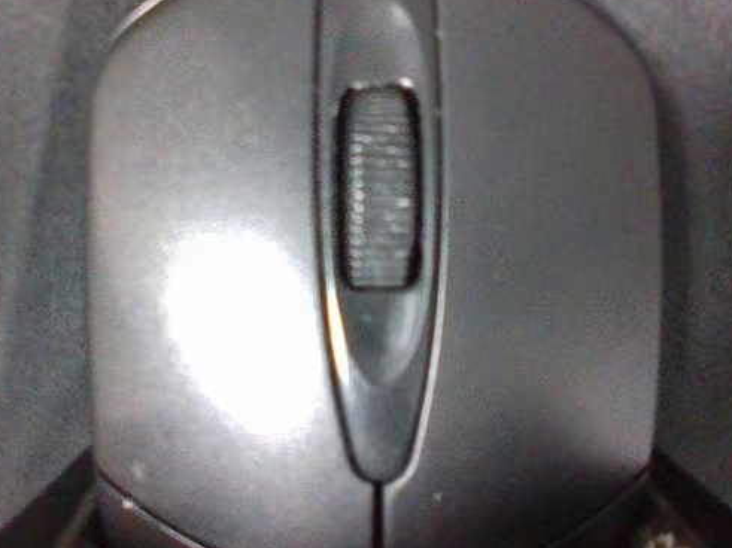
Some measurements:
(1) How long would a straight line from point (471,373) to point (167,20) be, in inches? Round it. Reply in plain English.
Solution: It comes to 2 in.
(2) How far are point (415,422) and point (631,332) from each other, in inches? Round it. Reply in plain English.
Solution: Close to 1 in.
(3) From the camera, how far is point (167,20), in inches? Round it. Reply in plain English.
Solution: About 4 in.
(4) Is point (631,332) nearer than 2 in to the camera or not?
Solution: No
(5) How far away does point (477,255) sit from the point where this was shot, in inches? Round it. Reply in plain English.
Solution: About 4 in.
